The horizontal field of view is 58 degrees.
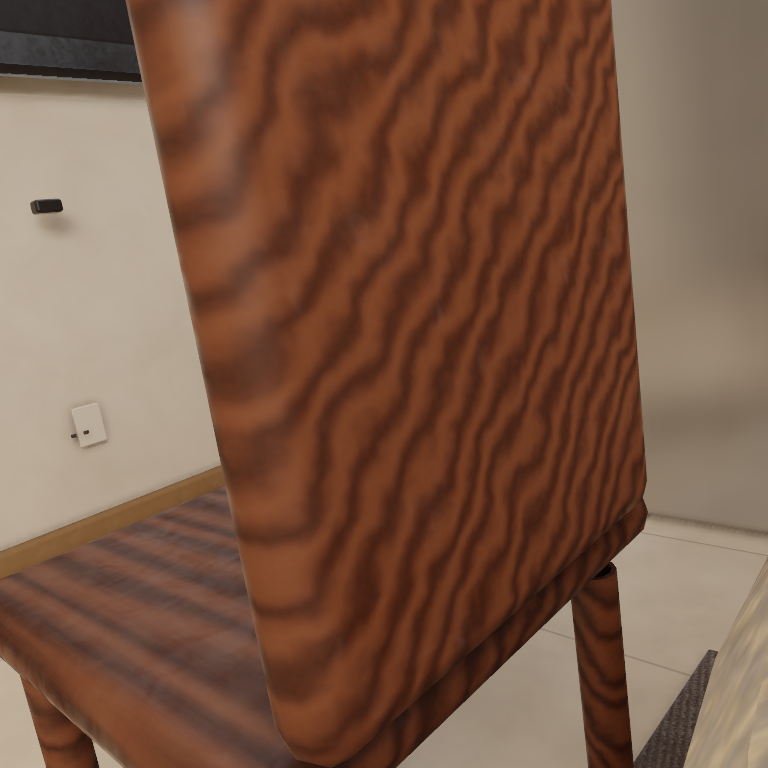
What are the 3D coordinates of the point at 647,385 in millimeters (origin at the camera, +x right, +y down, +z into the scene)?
(675, 4, 1758)

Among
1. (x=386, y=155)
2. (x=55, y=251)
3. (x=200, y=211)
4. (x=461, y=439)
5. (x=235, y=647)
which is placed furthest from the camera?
(x=55, y=251)

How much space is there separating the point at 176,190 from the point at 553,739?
109.6 centimetres

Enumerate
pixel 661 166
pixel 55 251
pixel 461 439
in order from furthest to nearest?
pixel 55 251 → pixel 661 166 → pixel 461 439

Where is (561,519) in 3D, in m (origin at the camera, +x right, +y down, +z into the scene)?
(0.138, 0.105, 0.532)

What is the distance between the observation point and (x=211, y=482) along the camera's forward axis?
2555 millimetres

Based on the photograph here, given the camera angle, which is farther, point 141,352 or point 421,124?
point 141,352

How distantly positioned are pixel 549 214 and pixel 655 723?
37.74 inches

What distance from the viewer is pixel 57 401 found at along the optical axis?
2.172 meters

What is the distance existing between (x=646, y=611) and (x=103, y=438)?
171.8 cm

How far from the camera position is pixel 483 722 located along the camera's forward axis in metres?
1.169

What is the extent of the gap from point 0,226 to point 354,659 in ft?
6.895

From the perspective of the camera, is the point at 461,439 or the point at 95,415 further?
the point at 95,415

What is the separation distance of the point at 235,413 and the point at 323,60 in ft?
0.595

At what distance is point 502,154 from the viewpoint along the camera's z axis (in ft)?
1.504

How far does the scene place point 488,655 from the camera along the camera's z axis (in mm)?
502

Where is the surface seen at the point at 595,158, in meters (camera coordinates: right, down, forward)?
(0.171, -0.182, 0.554)

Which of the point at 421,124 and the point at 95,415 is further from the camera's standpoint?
the point at 95,415

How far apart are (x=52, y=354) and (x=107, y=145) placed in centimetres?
71.4

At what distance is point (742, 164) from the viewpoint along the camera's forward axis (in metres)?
1.489

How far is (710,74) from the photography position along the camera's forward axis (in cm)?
148.8

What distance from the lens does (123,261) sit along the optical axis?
2314 mm

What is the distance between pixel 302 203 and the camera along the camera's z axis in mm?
336
